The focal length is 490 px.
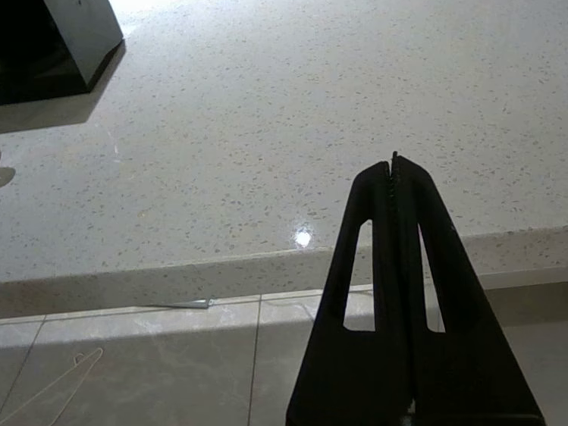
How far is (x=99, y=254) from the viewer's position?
32.8 cm

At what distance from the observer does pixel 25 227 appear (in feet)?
1.197

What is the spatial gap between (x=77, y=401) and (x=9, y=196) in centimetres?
97.5

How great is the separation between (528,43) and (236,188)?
0.303 meters

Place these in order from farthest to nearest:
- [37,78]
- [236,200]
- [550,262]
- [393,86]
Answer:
1. [37,78]
2. [393,86]
3. [236,200]
4. [550,262]

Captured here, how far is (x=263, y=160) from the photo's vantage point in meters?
0.368

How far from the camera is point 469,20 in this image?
0.474m

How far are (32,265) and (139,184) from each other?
0.285 feet

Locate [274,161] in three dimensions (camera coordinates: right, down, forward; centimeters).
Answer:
(-0.6, -3.9, 36.4)

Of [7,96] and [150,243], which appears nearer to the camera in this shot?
[150,243]

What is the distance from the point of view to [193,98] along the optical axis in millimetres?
455

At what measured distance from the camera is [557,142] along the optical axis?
32.1 centimetres

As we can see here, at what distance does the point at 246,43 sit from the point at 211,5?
5.24 inches

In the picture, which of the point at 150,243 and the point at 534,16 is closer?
the point at 150,243

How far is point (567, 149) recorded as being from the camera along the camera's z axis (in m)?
0.314

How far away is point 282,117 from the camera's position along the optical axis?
0.405m

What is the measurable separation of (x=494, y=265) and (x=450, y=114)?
135 millimetres

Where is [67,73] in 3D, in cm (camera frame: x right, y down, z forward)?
(-20.0, -13.2, 48.5)

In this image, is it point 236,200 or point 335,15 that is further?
point 335,15

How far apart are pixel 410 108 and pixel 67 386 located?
1.170 meters

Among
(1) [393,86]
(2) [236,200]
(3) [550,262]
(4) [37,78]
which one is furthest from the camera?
(4) [37,78]

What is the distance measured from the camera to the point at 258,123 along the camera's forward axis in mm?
406

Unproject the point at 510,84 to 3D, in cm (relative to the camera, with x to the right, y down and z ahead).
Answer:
(18.9, -10.7, 38.0)
